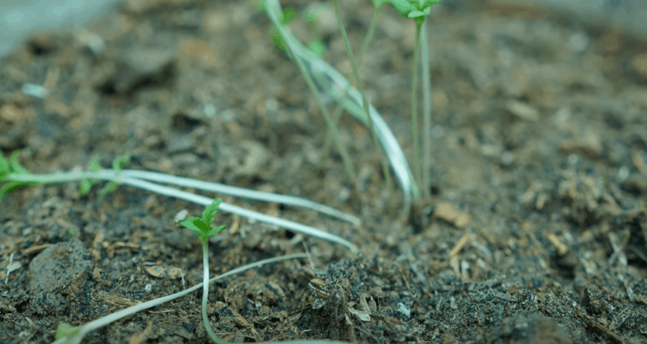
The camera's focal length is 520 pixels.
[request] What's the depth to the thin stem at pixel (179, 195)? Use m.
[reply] 0.121 meters
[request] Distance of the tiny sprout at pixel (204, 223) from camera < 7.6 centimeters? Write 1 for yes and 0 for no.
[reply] 0
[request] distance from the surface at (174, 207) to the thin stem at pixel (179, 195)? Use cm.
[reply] 0.6 centimeters
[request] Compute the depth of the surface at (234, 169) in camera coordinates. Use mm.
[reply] 134 millimeters
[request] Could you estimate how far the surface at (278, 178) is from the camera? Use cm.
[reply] 13.8 centimeters
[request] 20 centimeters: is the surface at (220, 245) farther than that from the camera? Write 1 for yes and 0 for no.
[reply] 0
